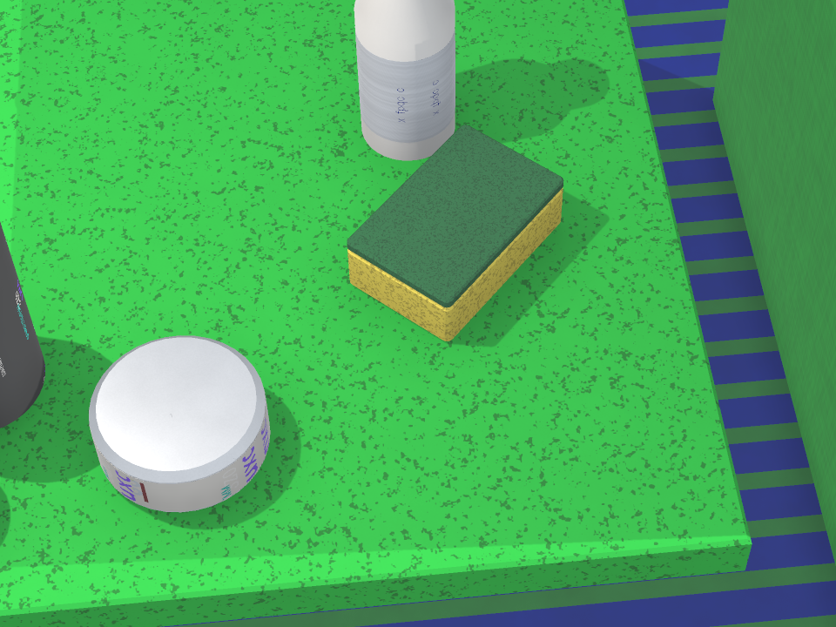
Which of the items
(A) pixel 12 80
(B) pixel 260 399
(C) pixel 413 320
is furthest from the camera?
(A) pixel 12 80

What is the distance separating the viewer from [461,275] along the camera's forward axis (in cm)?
91.3

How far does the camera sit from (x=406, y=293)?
36.33 inches

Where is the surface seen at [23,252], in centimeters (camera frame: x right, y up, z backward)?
(-21.1, 3.2, -97.2)

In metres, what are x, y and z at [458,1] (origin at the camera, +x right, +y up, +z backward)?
(0.024, 0.185, -1.080)

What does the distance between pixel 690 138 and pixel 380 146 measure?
3.286ft

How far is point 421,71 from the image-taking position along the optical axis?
952 millimetres

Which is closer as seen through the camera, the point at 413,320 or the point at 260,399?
the point at 260,399

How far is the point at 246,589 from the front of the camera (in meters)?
0.852

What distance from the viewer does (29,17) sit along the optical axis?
1.078 meters

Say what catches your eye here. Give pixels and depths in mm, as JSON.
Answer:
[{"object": "sponge", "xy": [455, 232], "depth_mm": 929}]

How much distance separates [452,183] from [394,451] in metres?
0.149

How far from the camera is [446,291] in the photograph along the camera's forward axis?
907mm

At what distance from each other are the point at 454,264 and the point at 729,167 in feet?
3.487

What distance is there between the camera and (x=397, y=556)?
0.859m

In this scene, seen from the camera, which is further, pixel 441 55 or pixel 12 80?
pixel 12 80

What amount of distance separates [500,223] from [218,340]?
0.157m

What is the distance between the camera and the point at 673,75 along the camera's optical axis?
200.6 cm
